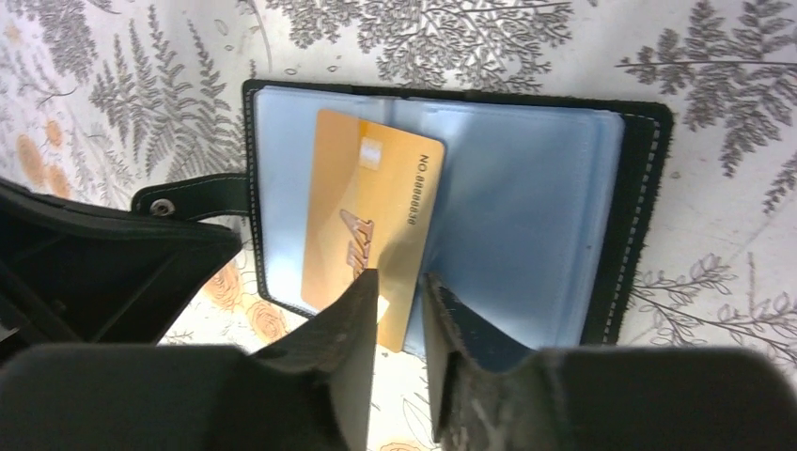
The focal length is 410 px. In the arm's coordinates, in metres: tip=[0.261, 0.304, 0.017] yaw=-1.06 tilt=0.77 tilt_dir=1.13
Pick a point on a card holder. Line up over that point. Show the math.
Card holder: pixel (552, 296)
Spot straight below the gripper: (401, 279)
Gap right in the picture ≈ 0.053 m
Gap up in the picture ≈ 0.004 m
Picture right, in the arm's axes = (cos(yaw), sin(yaw)) = (cos(-1.06), sin(-1.06)) = (0.489, -0.872)
Picture up, in the arm's axes = (-sin(yaw), cos(yaw)) = (0.872, 0.489)
Move = gap right * picture right + gap up * picture up = 0.053 * (0.489, -0.872) + 0.004 * (0.872, 0.489) = (0.029, -0.044) m
New position = tip + move = (0.261, 0.304) + (0.029, -0.044) = (0.290, 0.260) m
Distance to move = sqrt(0.029^2 + (-0.044)^2) = 0.053 m
Lined up already (within 0.02 m)? 0.053 >= 0.02, so no
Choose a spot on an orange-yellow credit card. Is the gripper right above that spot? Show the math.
Orange-yellow credit card: pixel (377, 163)
Spot straight below the gripper: (401, 279)
Gap right in the picture ≈ -0.009 m
Gap up in the picture ≈ 0.042 m
Picture right, in the arm's axes = (cos(yaw), sin(yaw)) = (cos(-1.06), sin(-1.06)) = (0.489, -0.872)
Picture up, in the arm's axes = (-sin(yaw), cos(yaw)) = (0.872, 0.489)
Move = gap right * picture right + gap up * picture up = -0.009 * (0.489, -0.872) + 0.042 * (0.872, 0.489) = (0.032, 0.028) m
New position = tip + move = (0.261, 0.304) + (0.032, 0.028) = (0.293, 0.332) m
Distance to move = sqrt(0.032^2 + 0.028^2) = 0.043 m
Lined up (within 0.02 m)? 0.043 >= 0.02, so no
